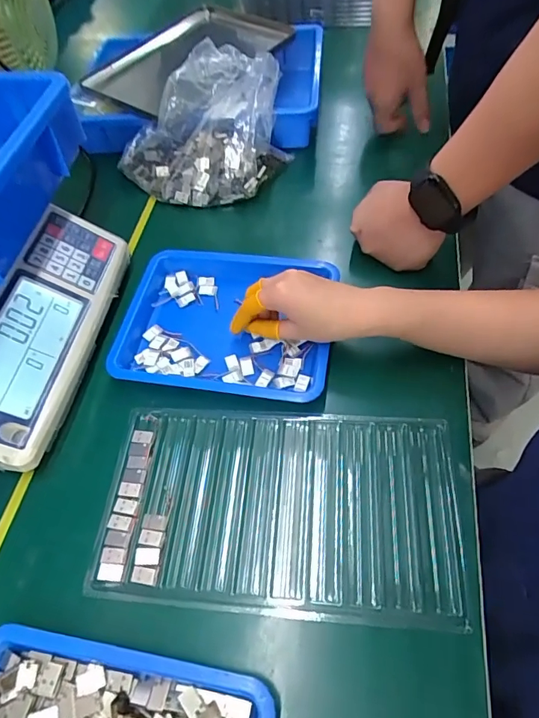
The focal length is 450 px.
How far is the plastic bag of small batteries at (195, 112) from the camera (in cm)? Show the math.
Endpoints: (119, 159), (290, 159)
Physical span ≈ 21.9 cm
Apparent span = 290 - 119 = 171 px
Distance = focal length · physical span / apparent span = 450 · 21.9 / 171 = 57.6 cm
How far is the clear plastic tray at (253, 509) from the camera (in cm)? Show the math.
Endpoints: (104, 514), (463, 536)
Physical span ≈ 30.3 cm
Apparent span = √((463 - 104)² + (536 - 514)²) = 360 px
Distance = focal length · physical span / apparent span = 450 · 30.3 / 360 = 37.9 cm
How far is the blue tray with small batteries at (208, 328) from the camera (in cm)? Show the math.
Endpoints: (120, 325), (329, 351)
Physical span ≈ 22.2 cm
Apparent span = √((329 - 120)² + (351 - 325)²) = 211 px
Distance = focal length · physical span / apparent span = 450 · 22.2 / 211 = 47.3 cm
